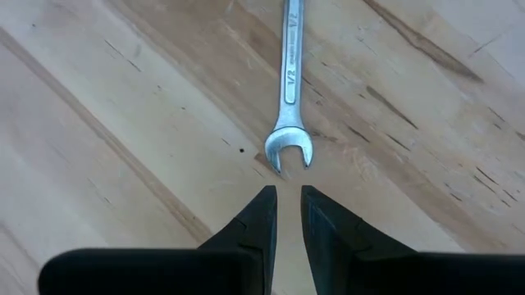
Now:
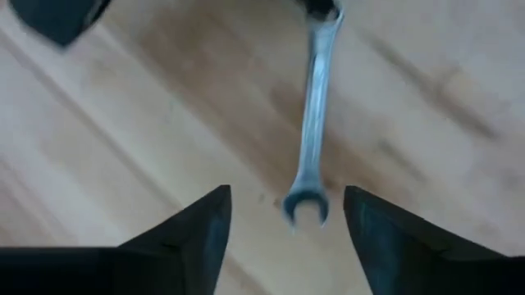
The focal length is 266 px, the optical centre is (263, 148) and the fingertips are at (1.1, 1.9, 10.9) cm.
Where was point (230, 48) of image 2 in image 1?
out of view
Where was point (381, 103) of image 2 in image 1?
[361, 46]
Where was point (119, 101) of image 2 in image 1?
[74, 45]
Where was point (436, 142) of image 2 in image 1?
[421, 87]
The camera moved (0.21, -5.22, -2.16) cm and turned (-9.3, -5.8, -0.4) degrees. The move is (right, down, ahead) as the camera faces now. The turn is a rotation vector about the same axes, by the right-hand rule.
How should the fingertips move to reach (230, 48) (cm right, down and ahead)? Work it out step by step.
Match in image 1: out of view, so can't triangulate
Depth ≈ 15.4 cm
Right of the camera = (x − centre x) × depth ÷ focal length = (230 − 263) × 15.4 ÷ 266 = -1.9 cm
Down from the camera = (y − centre y) × depth ÷ focal length = (48 − 148) × 15.4 ÷ 266 = -5.8 cm
From the fingertips = (right, down, depth) − fingertips = (-1.9, -5.8, 15.4) − (1.1, 1.9, 10.9) = (-3.0, -7.7, 4.5) cm
Would closing now pinch that exact spot? no
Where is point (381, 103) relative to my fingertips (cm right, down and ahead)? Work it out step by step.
Match in image 1: (361, 46)
Lens distortion: small
Without the rotation = (361, 46) rotated by (9.3, 5.8, 0.4) degrees = (404, -13)
Parallax in y = -13 − 103 = -116 px
Pixels from centre = -13 − 148 = -161 px
Depth = (focal length × move down − pixels from centre × move ahead) ÷ parallax = (266 × (-5.22) − (-161) × (-2.16)) ÷ (-116) = (-1388.52 − 347.76) ÷ (-116) = -1736.28 ÷ (-116) = 15.0 cm
Right of the camera = (x − centre x) × depth ÷ focal length = (381 − 263) × 15.0 ÷ 266 = 6.7 cm
Down from the camera = (y − centre y) × depth ÷ focal length = (103 − 148) × 15.0 ÷ 266 = -2.5 cm
From the fingertips = (right, down, depth) − fingertips = (6.7, -2.5, 15.0) − (1.1, 1.9, 10.9) = (5.6, -4.4, 4.1) cm
Would closing now pinch that exact spot? no
